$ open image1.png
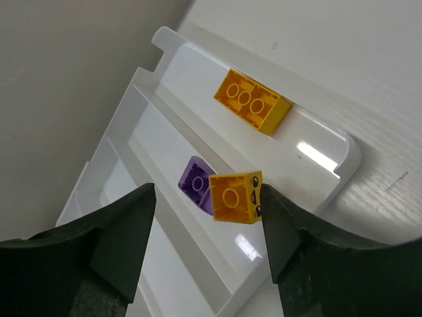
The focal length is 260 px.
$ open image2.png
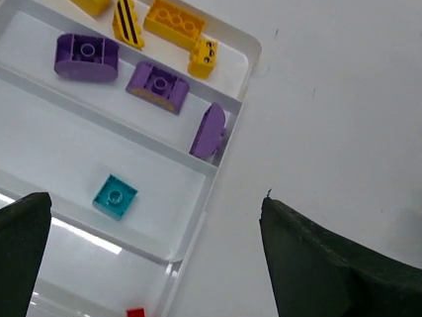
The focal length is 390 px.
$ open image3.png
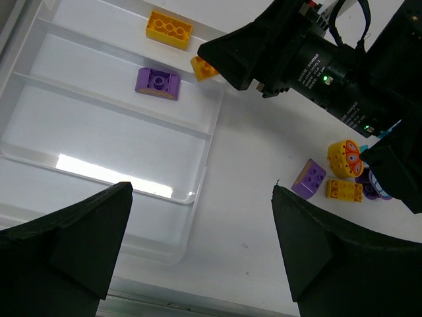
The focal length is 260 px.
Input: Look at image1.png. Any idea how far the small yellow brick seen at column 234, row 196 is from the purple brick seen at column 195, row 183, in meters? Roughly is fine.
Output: 0.08 m
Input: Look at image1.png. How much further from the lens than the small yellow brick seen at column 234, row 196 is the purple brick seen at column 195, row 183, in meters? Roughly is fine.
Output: 0.07 m
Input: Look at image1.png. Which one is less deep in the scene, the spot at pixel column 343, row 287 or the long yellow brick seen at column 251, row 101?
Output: the spot at pixel column 343, row 287
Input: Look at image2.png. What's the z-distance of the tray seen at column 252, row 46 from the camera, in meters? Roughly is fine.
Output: 0.45 m
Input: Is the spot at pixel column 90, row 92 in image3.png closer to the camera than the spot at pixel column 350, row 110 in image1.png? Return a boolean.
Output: false
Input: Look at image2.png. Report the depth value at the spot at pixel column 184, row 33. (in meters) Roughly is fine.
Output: 0.43 m
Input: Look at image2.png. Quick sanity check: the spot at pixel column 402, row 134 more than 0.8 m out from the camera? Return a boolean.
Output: false
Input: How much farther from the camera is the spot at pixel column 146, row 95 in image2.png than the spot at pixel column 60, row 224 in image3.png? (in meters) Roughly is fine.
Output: 0.32 m
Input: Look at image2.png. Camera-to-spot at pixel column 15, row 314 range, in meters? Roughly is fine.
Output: 0.11 m
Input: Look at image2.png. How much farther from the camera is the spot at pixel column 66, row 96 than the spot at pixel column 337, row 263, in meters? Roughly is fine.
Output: 0.28 m
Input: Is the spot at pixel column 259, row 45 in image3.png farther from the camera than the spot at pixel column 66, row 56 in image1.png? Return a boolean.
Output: false
